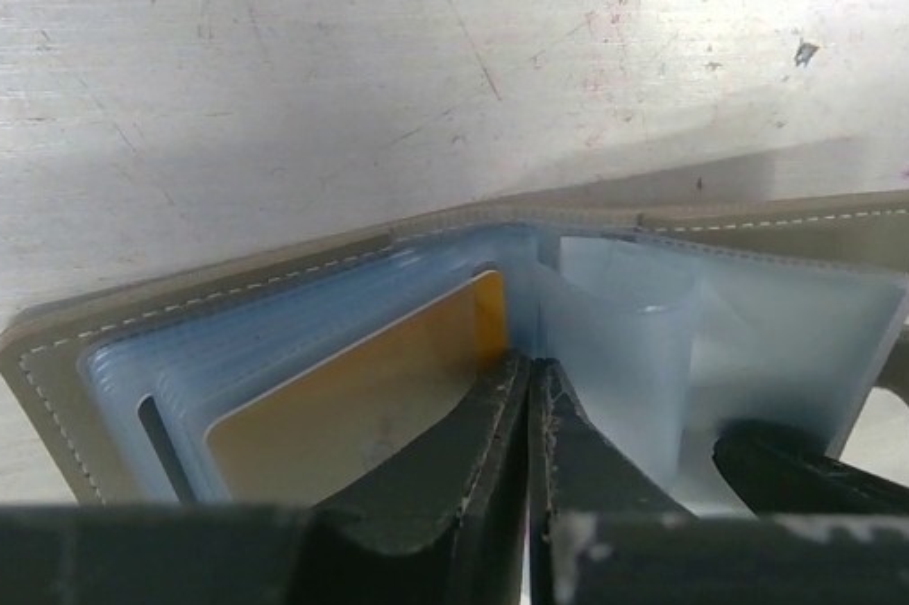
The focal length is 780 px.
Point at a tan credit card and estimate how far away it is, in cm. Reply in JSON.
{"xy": [335, 419], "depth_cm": 13.5}
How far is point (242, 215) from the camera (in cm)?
11.6
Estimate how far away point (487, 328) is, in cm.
14.2
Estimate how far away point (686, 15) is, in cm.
12.9
